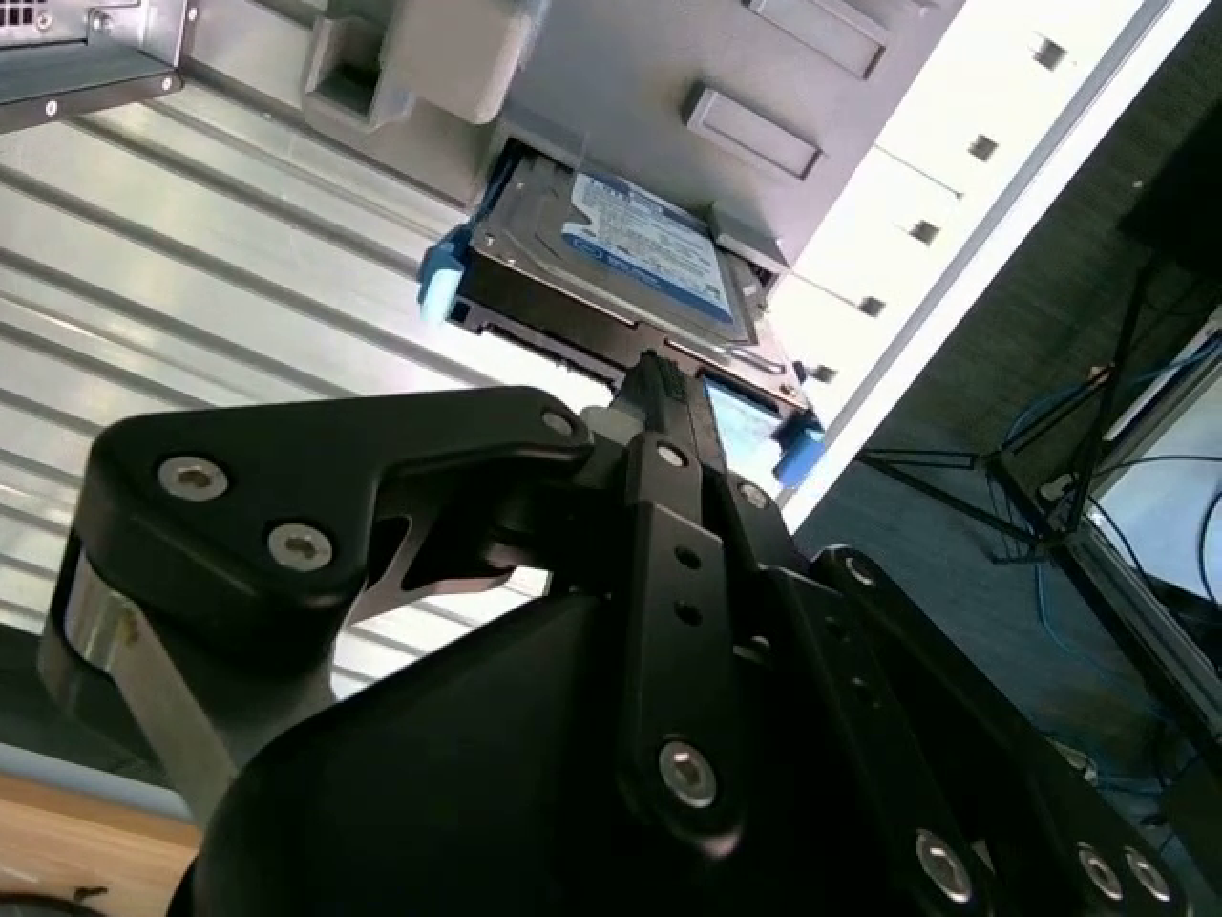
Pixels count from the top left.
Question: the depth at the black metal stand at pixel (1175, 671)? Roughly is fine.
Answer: 89 centimetres

